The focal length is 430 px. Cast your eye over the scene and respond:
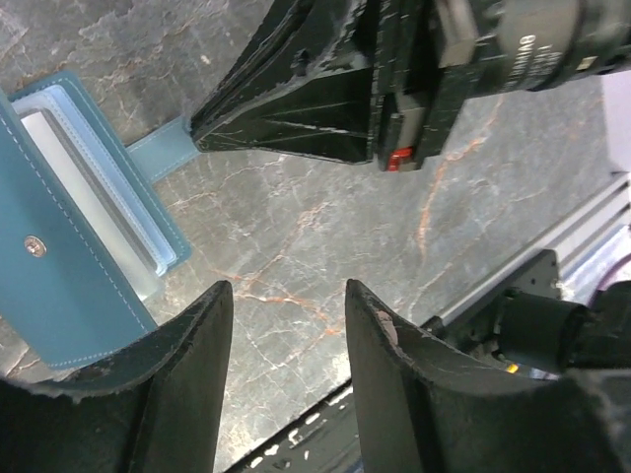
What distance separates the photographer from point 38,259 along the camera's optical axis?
0.501ft

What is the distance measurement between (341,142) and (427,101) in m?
0.050

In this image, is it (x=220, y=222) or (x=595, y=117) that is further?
(x=595, y=117)

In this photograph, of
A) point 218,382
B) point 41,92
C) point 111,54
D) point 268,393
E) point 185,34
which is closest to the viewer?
point 218,382

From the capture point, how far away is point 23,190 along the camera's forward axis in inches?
5.51

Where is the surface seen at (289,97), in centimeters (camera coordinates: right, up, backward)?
(-1.0, 5.4, -16.5)

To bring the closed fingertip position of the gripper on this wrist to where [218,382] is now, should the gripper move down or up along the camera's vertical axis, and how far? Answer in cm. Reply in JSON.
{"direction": "down", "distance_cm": 2.0}

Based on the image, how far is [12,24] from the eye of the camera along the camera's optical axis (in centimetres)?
17.2

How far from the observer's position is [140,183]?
0.194 metres

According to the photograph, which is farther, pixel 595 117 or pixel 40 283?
pixel 595 117

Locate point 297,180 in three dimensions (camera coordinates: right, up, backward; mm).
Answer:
(-12, 34, -264)

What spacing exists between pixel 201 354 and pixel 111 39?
0.173 metres

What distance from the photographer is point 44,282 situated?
0.516 feet

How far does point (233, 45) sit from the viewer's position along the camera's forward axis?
0.232m

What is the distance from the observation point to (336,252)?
0.941 feet

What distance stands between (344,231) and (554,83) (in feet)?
0.533

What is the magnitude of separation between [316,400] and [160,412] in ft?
0.784

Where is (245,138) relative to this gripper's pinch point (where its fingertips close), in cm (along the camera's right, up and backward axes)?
(-2.2, 6.3, -4.2)

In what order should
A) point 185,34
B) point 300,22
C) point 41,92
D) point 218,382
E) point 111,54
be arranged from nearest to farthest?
point 218,382
point 300,22
point 41,92
point 111,54
point 185,34

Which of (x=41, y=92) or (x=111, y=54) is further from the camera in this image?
(x=111, y=54)

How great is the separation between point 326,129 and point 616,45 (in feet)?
0.328

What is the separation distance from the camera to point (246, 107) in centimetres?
16.4

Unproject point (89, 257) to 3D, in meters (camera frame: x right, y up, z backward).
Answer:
(-0.081, -0.008, -0.148)

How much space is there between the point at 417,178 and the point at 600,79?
327 mm

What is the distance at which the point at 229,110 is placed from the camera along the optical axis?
17.0 cm

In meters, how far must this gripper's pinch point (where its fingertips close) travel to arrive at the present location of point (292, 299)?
0.122

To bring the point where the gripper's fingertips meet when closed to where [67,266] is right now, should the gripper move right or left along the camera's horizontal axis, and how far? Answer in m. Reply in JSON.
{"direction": "left", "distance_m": 0.081}
